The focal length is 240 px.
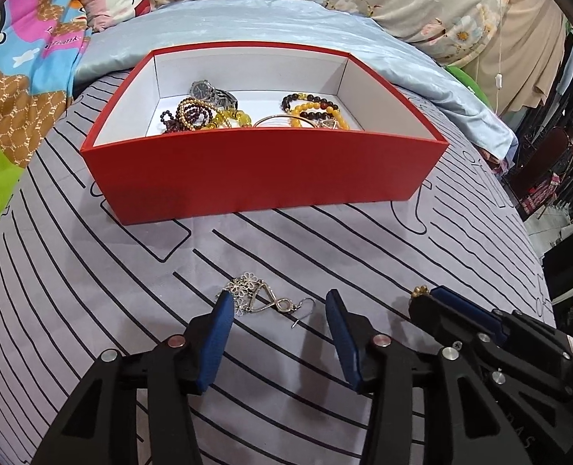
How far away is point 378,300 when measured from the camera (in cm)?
13.9

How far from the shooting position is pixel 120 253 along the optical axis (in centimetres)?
12.4

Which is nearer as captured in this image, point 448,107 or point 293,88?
point 293,88

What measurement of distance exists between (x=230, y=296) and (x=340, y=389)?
0.08 meters

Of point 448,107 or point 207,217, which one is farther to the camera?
point 448,107

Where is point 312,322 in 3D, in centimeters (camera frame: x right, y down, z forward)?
(1.5, 5.0, 12.7)

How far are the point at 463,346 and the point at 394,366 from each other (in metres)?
0.05

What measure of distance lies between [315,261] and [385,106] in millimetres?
167

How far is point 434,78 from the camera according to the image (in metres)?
0.45

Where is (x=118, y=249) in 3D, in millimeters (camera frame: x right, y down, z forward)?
(-106, 11, 124)

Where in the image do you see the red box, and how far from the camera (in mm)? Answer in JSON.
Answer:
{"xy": [263, 182], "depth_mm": 134}

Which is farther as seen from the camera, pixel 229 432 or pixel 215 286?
pixel 215 286

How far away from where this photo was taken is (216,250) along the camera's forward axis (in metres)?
0.14

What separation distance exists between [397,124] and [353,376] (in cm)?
20.3

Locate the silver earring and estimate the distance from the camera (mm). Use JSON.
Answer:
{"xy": [263, 300], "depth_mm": 129}

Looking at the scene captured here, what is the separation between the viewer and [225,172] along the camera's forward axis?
0.393ft

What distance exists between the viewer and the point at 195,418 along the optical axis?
8.7 centimetres

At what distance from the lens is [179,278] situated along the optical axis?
125 millimetres

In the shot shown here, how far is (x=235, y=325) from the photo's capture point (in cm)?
11.9
